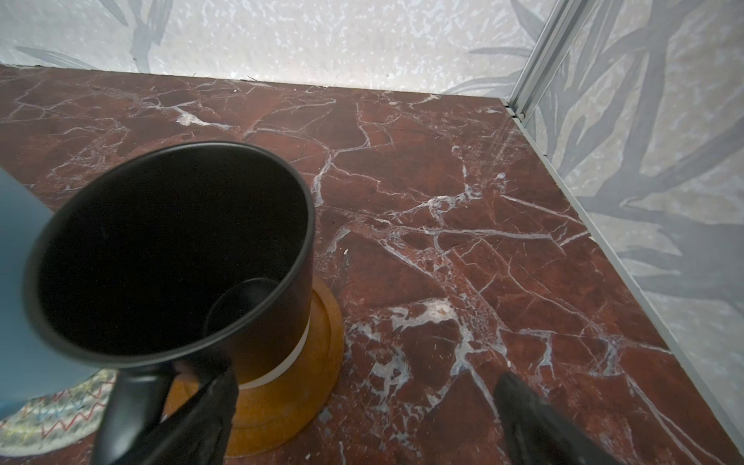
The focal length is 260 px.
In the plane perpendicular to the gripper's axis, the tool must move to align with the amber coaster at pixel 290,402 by 4.0 cm to the left and 6.1 cm down.
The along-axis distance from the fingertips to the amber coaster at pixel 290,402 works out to 3.2 cm.
